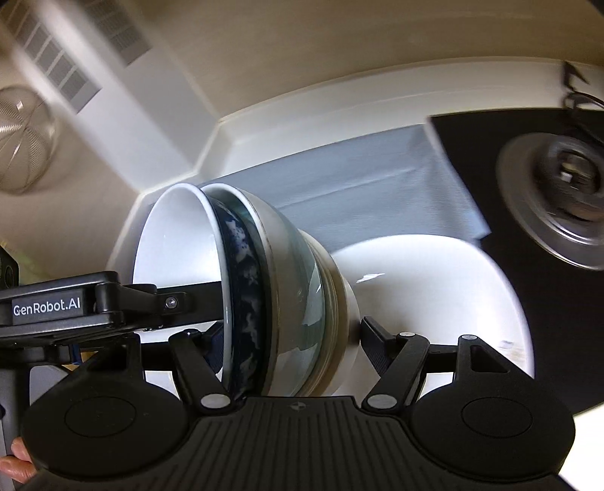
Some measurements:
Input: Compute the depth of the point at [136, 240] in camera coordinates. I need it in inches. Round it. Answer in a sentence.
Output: The point at [136, 240] sits about 17 inches away.
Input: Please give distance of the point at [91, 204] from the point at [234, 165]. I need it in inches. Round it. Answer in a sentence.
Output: The distance is about 10 inches.
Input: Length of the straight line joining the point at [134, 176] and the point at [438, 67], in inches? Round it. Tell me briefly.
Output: roughly 22 inches
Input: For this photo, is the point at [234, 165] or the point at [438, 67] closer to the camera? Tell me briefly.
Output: the point at [438, 67]
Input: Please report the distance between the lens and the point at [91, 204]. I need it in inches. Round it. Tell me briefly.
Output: Roughly 15 inches.
